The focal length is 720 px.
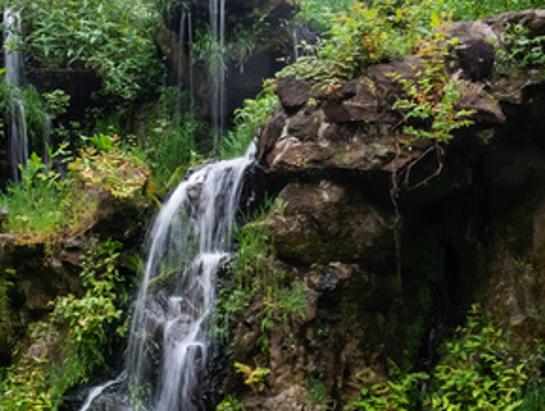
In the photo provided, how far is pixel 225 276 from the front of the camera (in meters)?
8.79

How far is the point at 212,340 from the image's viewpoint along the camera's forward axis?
841 cm

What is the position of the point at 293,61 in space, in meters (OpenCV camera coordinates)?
(0.38, -2.42, 12.29)

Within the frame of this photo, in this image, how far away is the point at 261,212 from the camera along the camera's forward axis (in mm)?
9143

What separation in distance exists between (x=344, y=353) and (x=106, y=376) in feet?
9.93

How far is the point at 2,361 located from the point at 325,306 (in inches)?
183

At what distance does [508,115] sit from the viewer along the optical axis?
8.13 m

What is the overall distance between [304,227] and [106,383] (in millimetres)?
3107

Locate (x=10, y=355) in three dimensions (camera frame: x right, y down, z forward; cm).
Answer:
(-353, 205, 980)

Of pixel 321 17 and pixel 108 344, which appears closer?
pixel 108 344

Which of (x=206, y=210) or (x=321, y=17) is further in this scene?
(x=321, y=17)

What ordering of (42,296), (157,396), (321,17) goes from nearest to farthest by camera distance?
(157,396), (42,296), (321,17)

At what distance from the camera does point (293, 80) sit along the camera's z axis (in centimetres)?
907

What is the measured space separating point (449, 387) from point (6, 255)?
6187mm

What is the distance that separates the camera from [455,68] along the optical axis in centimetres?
829

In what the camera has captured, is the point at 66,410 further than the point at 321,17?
No

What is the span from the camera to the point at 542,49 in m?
8.08

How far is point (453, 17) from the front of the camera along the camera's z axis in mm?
10210

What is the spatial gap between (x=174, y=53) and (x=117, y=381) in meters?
6.43

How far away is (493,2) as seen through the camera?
32.5 ft

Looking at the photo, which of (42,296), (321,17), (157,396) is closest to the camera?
(157,396)

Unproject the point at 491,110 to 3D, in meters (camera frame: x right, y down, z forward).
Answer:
(2.44, -1.05, 7.91)

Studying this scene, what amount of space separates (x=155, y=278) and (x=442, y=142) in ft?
13.1
